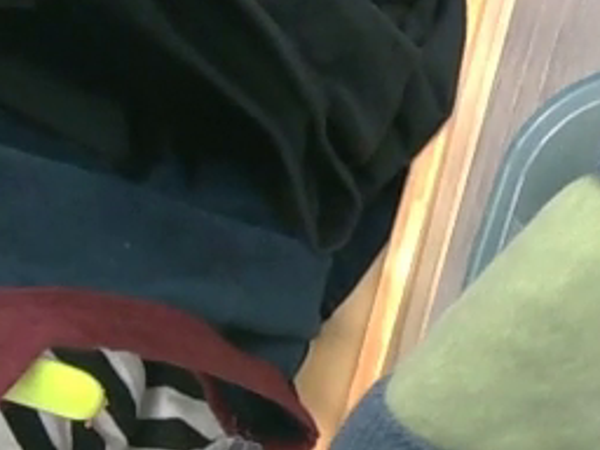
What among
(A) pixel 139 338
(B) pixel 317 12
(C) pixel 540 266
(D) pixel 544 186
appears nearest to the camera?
(C) pixel 540 266

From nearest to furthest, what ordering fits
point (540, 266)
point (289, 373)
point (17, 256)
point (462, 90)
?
1. point (540, 266)
2. point (17, 256)
3. point (289, 373)
4. point (462, 90)

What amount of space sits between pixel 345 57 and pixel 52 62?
0.164m

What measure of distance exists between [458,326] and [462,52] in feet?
1.431

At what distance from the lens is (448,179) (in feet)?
1.804

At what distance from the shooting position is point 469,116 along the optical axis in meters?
0.562

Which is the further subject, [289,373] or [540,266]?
[289,373]

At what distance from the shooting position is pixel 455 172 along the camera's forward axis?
0.558 meters

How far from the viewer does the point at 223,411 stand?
15.15 inches

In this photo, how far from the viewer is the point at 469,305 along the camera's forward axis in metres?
0.127

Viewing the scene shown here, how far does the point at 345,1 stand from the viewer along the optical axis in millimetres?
357

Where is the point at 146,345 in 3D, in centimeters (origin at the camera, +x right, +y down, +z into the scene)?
(-4.5, 3.6, 28.2)

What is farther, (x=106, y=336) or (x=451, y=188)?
(x=451, y=188)

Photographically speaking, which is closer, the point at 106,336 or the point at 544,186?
the point at 106,336

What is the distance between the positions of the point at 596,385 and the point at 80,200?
193 millimetres

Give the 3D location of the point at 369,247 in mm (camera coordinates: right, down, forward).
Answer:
(42, 13, 553)

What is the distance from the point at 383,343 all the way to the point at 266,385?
161mm

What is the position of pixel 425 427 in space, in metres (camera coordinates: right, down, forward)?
(0.018, 0.029, 0.130)

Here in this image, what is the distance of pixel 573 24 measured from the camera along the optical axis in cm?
57.5

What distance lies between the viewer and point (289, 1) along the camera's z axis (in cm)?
32.3

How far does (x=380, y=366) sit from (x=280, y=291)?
14.5 centimetres

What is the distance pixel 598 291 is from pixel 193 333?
209 mm

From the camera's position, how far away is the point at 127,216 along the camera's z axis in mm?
306
